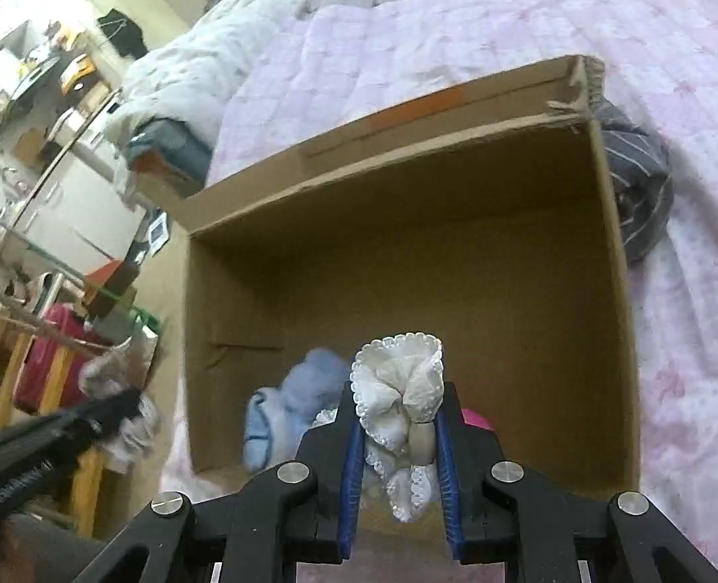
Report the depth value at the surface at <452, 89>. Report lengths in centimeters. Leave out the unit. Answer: 32.6
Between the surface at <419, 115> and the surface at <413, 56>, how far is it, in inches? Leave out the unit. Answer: 12.7
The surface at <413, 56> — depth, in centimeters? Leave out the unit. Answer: 58.5
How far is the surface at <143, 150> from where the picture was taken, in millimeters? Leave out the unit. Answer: 537
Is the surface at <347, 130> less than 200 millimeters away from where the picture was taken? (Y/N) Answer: N.
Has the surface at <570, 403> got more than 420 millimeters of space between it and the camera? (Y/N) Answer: N.
